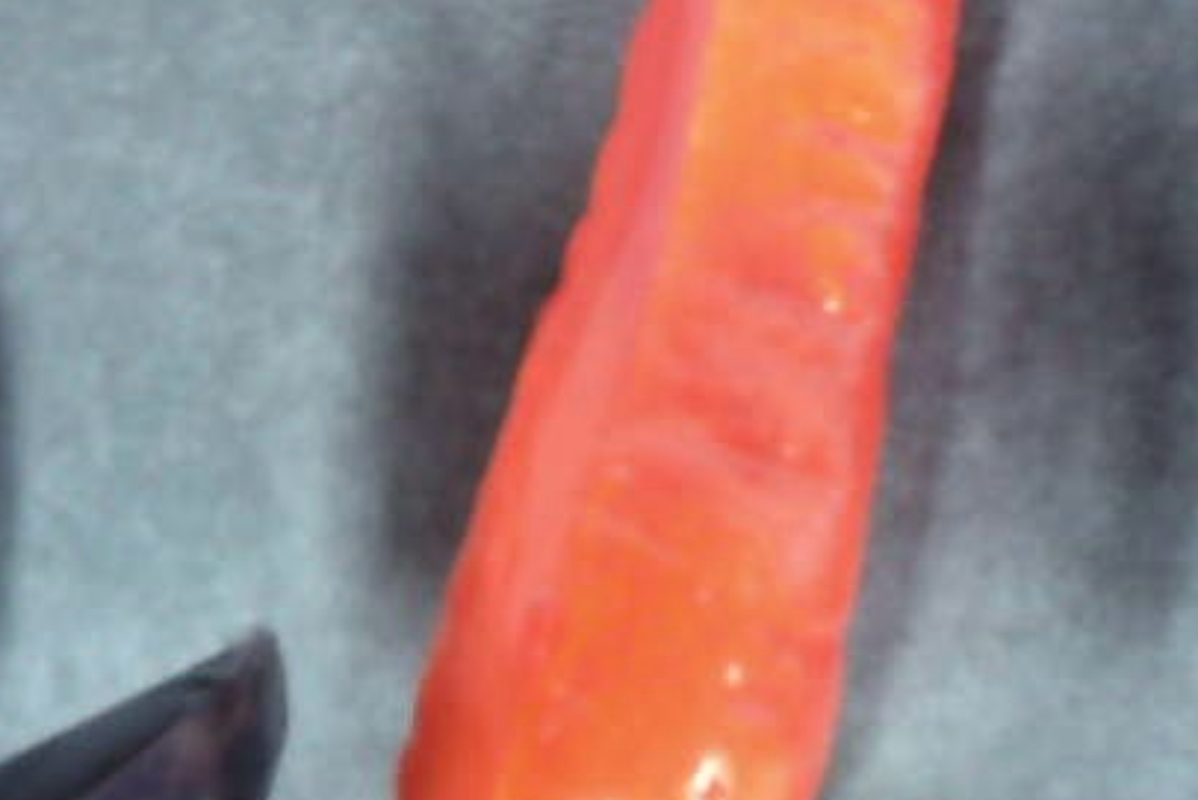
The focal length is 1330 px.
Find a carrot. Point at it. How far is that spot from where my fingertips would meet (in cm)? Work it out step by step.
Where the fingertips would meet: at (751, 671), depth ~ 13.4 cm
Carrot: at (621, 742), depth ~ 11.2 cm
Forward = object depth - fingertip depth = 11.2 - 13.4 = -2.2 cm
Right of the fingertips ~ -1.1 cm
Down from the fingertips ~ 0.2 cm
Straight-line distance = sqrt(forward**2 + right**2 + down**2) = sqrt((-2.2)**2 + (-1.1)**2 + 0.2**2) = 2.5 cm
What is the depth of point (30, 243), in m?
0.147
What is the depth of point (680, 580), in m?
0.113
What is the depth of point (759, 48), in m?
0.113
